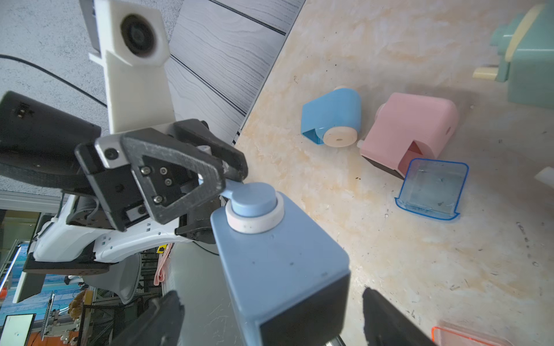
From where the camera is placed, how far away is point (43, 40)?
36.4 cm

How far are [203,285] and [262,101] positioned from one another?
1.593ft

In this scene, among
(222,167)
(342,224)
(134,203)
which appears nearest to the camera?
(222,167)

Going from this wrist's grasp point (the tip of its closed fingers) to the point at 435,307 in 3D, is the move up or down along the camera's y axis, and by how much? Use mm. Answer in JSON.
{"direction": "down", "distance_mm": 68}

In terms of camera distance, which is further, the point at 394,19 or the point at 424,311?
the point at 394,19

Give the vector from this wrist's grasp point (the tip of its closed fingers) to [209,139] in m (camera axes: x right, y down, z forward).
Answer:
(-0.040, -0.076, 0.026)

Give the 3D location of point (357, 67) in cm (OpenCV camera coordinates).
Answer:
(14.0, -17.9, 32.1)

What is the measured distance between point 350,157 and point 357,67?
14.4cm

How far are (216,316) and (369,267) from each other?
0.380m

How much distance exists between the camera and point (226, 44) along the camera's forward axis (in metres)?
0.504

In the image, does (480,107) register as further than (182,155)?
Yes

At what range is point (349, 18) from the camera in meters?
0.351

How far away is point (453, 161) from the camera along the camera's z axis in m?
0.211

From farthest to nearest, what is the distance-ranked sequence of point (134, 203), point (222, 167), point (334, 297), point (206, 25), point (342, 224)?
point (206, 25) → point (342, 224) → point (134, 203) → point (222, 167) → point (334, 297)

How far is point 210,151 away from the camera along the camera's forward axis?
0.119m

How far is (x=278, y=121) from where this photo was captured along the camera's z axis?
0.445 metres

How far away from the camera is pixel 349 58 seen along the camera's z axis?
0.336 m

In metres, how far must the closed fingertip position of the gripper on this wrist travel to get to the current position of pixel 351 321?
0.226

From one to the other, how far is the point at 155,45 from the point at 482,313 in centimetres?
33.9

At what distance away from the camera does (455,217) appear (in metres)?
0.201

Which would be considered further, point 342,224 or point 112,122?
point 342,224

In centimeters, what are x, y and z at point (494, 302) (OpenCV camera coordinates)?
(20.0, 9.8, 17.4)

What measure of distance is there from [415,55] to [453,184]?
17.0 cm

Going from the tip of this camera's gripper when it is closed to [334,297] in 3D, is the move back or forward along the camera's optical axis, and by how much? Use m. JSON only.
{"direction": "back", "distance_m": 0.019}

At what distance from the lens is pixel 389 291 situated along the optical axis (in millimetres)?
232

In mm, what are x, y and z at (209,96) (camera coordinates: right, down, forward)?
(-183, -233, 553)

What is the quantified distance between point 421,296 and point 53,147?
1.217 ft
